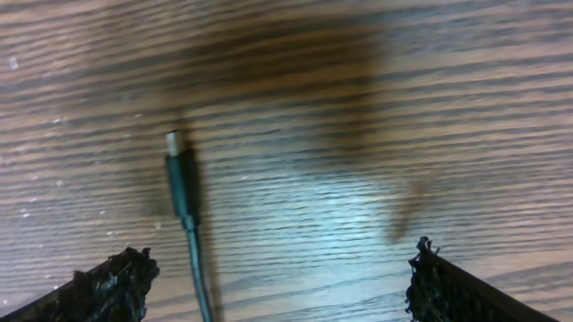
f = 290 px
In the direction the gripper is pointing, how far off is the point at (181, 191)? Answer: 0.9 centimeters
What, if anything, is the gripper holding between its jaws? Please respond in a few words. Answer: Nothing at all
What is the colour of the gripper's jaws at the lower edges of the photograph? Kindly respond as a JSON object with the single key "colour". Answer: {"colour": "black"}
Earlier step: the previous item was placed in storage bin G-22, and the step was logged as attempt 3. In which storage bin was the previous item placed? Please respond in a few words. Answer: Storage bin G-22
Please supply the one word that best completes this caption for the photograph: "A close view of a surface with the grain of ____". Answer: Wood
